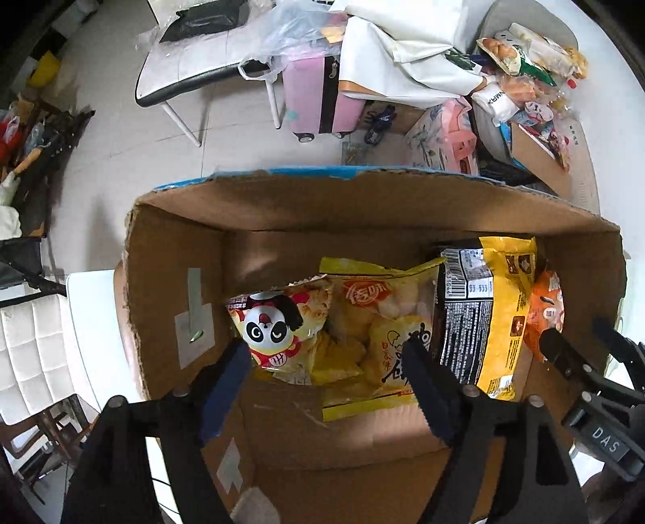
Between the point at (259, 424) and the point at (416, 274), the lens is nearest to the point at (416, 274).
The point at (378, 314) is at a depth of 13.7 cm.
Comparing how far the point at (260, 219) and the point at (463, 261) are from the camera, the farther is the point at (463, 261).
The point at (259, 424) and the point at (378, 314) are 14.7 cm apart.
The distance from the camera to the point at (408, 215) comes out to 12.2 cm.
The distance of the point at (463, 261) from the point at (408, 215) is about 6.6 cm.
